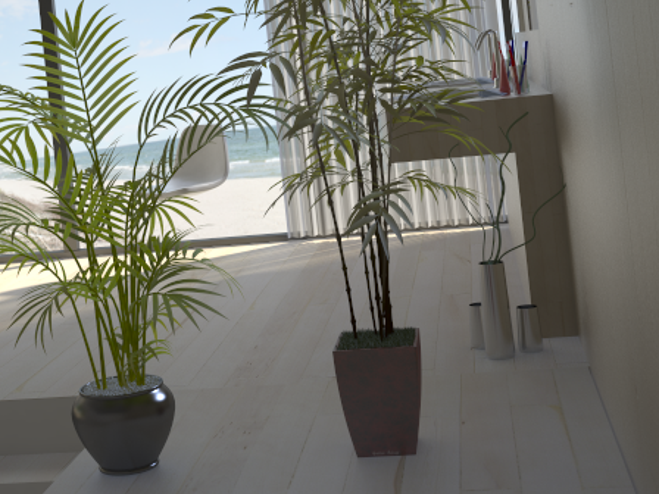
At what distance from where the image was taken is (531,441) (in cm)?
328

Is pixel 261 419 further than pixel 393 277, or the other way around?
pixel 393 277

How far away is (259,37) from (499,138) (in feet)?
43.2

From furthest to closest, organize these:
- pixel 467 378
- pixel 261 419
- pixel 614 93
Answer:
pixel 467 378 > pixel 261 419 > pixel 614 93

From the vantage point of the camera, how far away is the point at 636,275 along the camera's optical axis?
2414 millimetres

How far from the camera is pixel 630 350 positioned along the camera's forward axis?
2685 mm

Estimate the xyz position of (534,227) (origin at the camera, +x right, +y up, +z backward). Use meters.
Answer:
(0.63, 0.07, -4.09)

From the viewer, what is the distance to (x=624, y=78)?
2223mm

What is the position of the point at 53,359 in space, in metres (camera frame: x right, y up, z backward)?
(-0.98, -0.40, -4.65)

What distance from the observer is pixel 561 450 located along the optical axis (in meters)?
3.20

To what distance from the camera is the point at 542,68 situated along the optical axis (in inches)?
181

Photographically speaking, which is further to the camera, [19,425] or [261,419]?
[19,425]

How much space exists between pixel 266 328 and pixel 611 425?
5.67 ft

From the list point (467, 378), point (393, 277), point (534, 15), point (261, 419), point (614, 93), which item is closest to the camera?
point (614, 93)

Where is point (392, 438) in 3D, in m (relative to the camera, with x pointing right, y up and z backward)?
(0.15, -0.45, -3.24)

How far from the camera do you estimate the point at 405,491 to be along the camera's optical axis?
9.86 feet

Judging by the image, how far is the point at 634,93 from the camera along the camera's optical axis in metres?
2.11

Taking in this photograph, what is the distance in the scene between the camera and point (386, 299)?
3.25 m

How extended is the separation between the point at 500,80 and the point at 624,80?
7.22ft

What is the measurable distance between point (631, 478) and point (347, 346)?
27.4 inches

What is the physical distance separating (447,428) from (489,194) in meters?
3.42

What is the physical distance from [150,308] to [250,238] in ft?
5.31
